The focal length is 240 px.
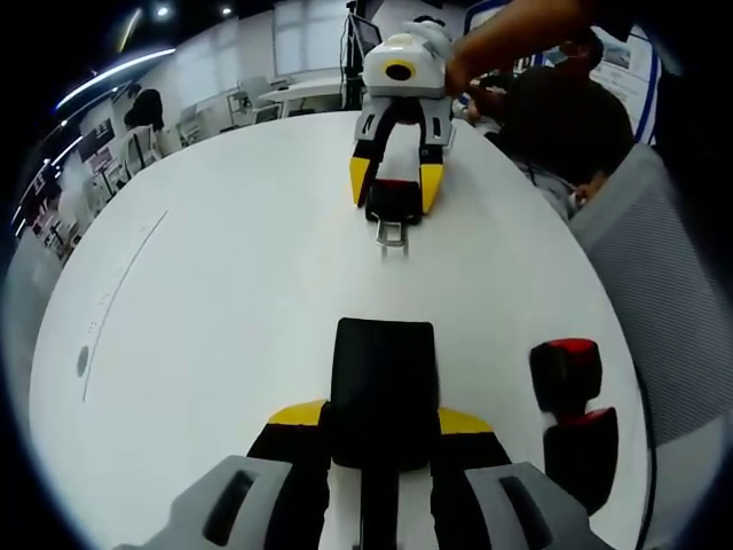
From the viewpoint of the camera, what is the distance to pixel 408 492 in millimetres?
97

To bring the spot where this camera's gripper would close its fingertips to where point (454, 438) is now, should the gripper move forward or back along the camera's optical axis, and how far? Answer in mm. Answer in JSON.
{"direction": "back", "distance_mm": 43}

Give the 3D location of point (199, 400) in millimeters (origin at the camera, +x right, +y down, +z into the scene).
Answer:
(-120, 72, 118)

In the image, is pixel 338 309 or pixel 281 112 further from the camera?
pixel 281 112

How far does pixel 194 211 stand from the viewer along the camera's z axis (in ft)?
0.797

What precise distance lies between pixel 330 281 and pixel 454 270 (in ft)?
0.314

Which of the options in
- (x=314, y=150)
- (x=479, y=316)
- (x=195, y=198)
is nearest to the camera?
(x=479, y=316)

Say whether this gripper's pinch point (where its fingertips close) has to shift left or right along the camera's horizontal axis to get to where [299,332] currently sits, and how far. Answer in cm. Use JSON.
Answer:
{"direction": "left", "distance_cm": 5.6}

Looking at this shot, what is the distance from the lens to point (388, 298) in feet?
0.552

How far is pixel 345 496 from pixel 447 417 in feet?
0.237

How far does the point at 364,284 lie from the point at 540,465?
177 mm

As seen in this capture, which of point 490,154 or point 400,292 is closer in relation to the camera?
point 400,292

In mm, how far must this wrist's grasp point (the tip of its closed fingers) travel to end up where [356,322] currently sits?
46

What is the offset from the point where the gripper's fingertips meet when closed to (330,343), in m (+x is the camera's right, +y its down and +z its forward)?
(-0.034, -0.027, 0.032)

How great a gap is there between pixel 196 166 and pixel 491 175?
0.560m

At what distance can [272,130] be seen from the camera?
0.443m

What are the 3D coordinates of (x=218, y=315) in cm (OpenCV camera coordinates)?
(-12.3, 1.8, 15.6)

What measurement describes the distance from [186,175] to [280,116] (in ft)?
5.573

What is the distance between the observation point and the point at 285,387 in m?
0.130

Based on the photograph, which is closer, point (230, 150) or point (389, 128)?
point (389, 128)

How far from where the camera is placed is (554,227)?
9.11 inches

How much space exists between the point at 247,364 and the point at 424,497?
0.437 ft

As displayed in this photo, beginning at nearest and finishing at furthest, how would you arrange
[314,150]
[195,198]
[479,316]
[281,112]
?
[479,316] → [195,198] → [314,150] → [281,112]

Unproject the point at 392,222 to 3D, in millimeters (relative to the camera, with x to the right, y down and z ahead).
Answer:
(11, -61, 205)

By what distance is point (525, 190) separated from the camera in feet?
0.909

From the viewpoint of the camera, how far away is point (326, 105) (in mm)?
1943

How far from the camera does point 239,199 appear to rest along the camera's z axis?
0.249 m
